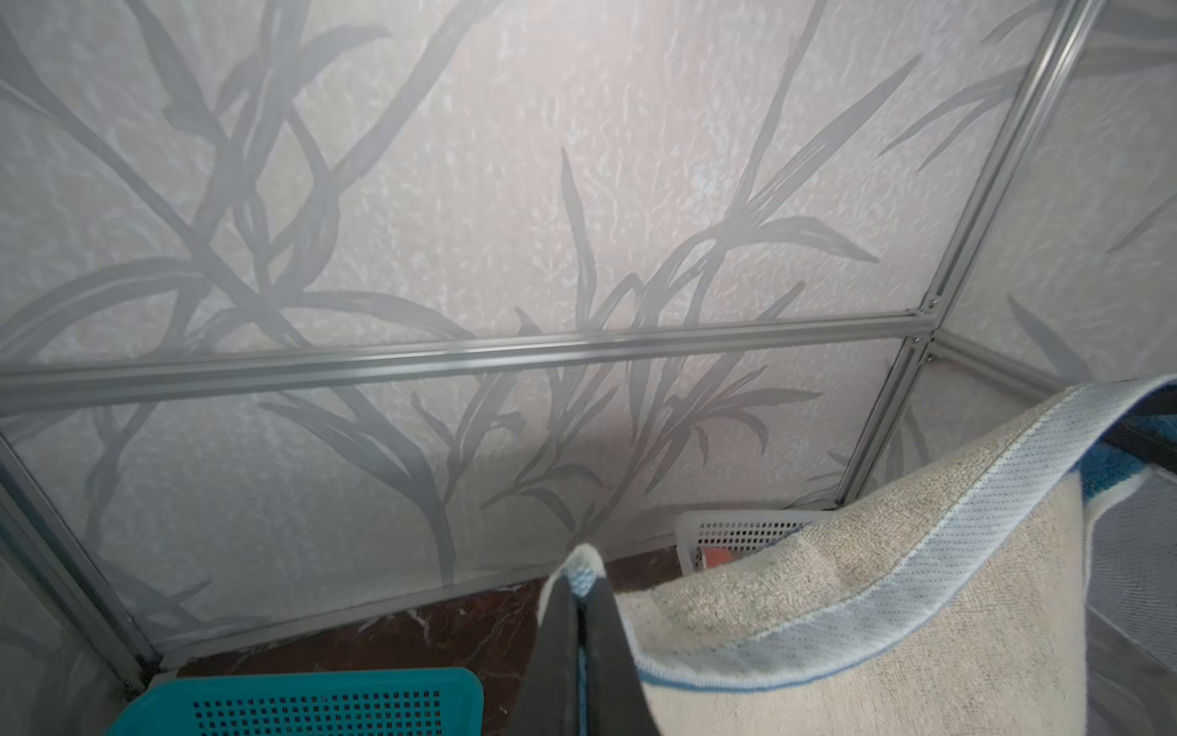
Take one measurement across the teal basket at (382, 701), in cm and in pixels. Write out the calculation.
Real size ≈ 34.9 cm
Edge pixels: (133, 701), (482, 701)
Size in the image = 482 − 133 = 349 px
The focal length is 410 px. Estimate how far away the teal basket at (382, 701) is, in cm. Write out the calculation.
Distance from the camera = focal length × real size ÷ size in the image = 410 × 34.9 ÷ 349 = 41.0 cm
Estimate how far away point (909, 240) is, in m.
0.638
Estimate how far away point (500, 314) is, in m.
0.500
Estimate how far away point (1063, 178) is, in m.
0.550
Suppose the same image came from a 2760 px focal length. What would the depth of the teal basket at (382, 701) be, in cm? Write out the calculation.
Distance from the camera = focal length × real size ÷ size in the image = 2760 × 34.9 ÷ 349 = 276.0 cm
